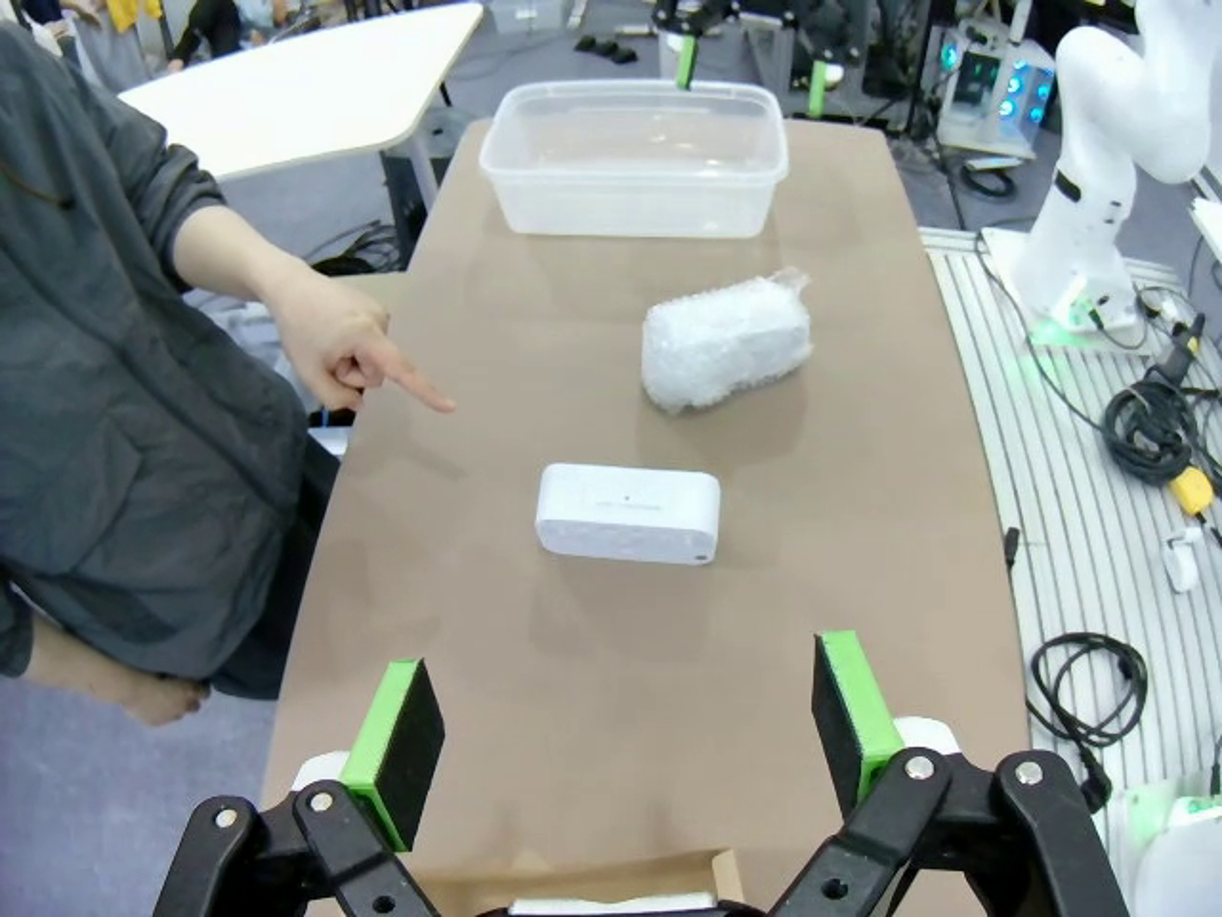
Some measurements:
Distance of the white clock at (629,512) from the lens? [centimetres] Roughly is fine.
Maybe 50 cm.

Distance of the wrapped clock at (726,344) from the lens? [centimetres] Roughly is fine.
Maybe 57 cm.

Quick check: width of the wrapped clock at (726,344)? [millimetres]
About 91 mm.

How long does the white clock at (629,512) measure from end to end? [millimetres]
Roughly 131 mm.

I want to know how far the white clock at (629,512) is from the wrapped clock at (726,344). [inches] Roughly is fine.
The distance is about 7 in.

